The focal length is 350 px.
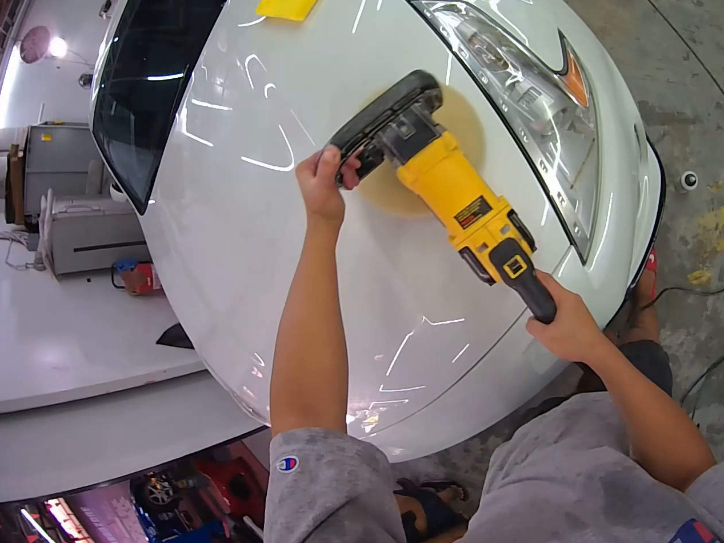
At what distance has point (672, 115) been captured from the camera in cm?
78.5

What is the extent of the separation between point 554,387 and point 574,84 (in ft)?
3.535

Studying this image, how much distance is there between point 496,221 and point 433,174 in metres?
0.096

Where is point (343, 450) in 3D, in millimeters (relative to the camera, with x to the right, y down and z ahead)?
(-21, 150, 269)

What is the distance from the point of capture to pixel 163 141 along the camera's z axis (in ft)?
3.786

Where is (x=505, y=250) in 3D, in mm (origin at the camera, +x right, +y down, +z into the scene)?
(170, -24, 393)

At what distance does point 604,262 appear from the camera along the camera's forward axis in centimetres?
58.2

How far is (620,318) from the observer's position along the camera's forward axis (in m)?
0.900

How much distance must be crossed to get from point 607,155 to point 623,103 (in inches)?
5.92

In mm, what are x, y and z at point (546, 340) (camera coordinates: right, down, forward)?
(229, 91, 394)

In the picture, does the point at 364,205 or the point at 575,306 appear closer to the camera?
the point at 575,306

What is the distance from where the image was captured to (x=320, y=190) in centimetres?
39.2

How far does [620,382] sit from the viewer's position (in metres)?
0.315

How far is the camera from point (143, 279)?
2803 mm

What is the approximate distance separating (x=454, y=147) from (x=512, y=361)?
0.515 metres

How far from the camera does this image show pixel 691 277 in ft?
2.680

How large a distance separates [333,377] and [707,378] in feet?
4.365

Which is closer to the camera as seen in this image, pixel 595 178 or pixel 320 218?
pixel 320 218

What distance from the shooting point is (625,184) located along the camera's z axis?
54.0cm

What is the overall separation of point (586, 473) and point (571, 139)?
1.881 feet

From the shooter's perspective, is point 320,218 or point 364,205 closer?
point 320,218
